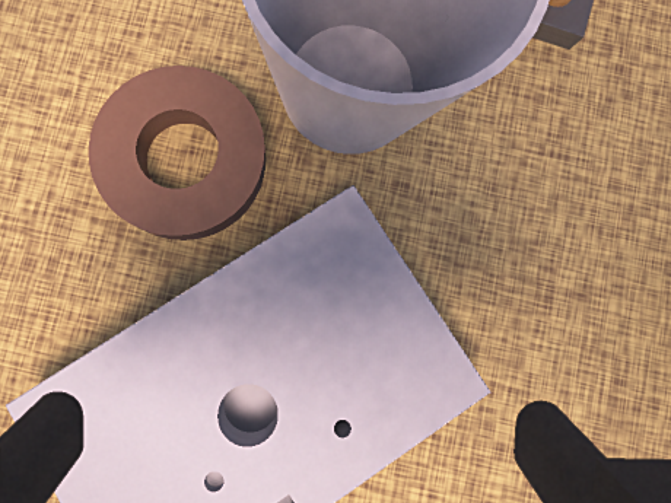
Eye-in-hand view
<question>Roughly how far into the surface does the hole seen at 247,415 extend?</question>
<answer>22mm</answer>
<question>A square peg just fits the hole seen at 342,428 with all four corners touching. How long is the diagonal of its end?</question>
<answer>6mm</answer>
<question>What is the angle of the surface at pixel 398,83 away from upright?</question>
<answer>90 deg</answer>
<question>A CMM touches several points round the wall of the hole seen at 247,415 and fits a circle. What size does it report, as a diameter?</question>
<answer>21mm</answer>
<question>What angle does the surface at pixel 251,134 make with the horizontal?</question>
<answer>0 deg</answer>
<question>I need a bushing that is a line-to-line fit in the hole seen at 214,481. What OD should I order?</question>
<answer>7mm</answer>
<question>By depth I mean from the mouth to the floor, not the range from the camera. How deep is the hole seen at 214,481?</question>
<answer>6mm</answer>
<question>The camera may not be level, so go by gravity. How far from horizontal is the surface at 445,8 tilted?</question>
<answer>83 deg</answer>
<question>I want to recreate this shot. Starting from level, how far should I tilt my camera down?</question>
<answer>83 deg</answer>
